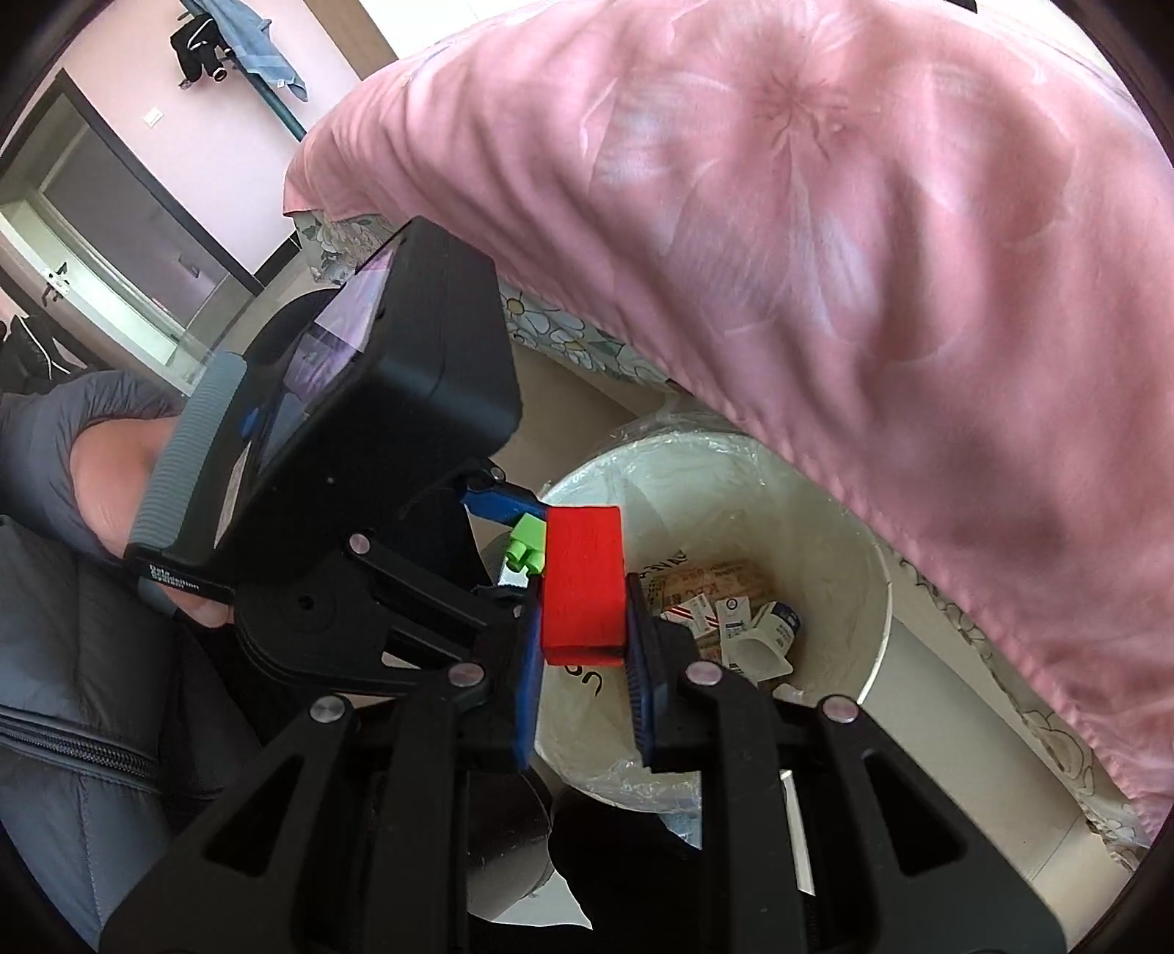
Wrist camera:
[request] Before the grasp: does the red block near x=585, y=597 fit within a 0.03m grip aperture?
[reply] yep
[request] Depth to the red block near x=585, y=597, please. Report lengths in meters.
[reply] 0.102m
